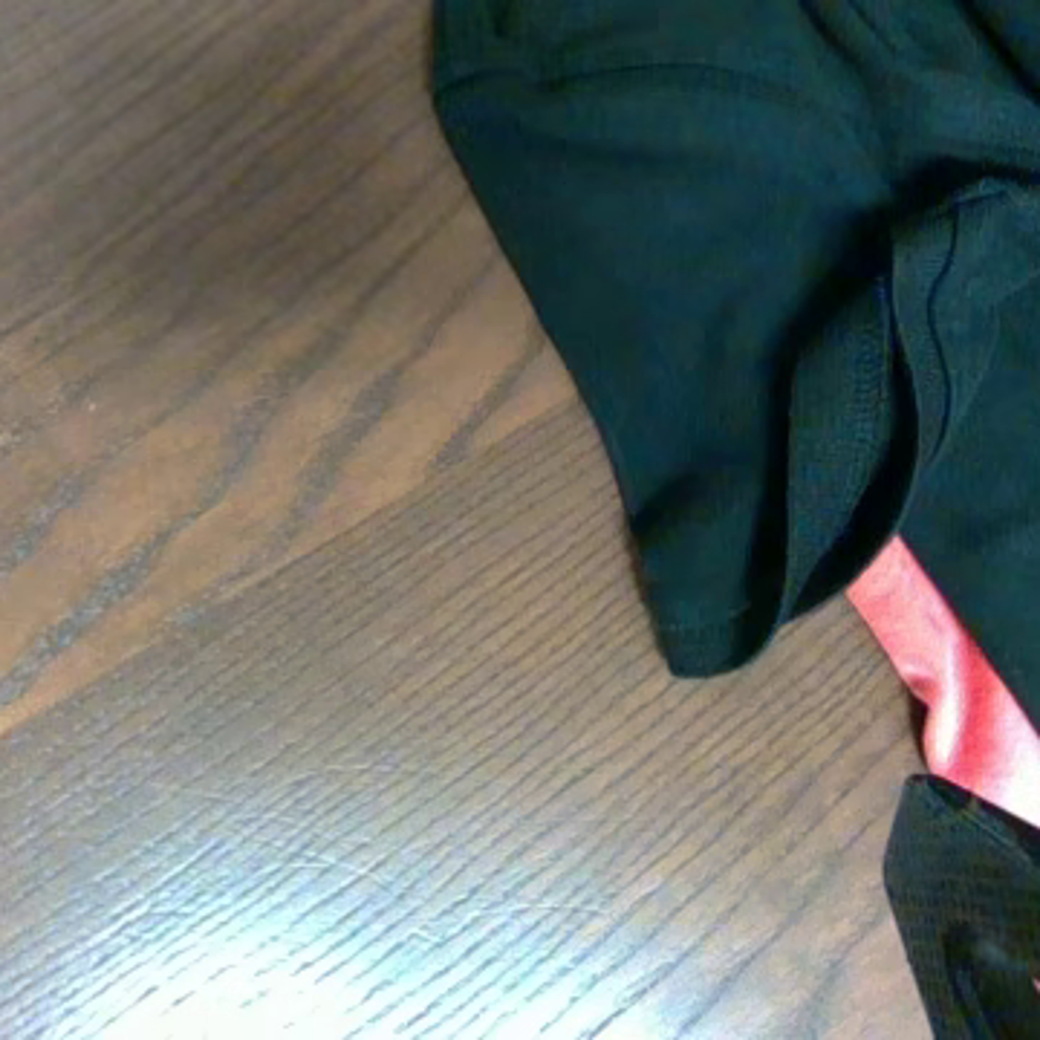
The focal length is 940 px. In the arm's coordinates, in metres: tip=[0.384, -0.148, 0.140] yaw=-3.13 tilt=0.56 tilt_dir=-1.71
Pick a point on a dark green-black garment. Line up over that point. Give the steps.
Dark green-black garment: at (925, 241)
Where the gripper would land: (369, 721)
Gap right in the image ≈ 0.137 m
Gap up in the image ≈ 0.120 m
Image right, in the arm's axes = (cos(yaw), sin(yaw)) = (cos(-3.13), sin(-3.13)) = (-1.000, -0.012)
Image up, in the arm's axes = (-sin(yaw), cos(yaw)) = (0.012, -1.000)
Move = gap right × image right + gap up × image up = 0.137 × (-1.000, -0.012) + 0.120 × (0.012, -1.000) = (-0.136, -0.122) m
New position = tip + move = (0.384, -0.148) + (-0.136, -0.122) = (0.248, -0.270) m
Length of the move = √((-0.136)² + (-0.122)²) = 0.183 m
Lined up already (within 0.02 m)? 0.183 ≥ 0.02, so no
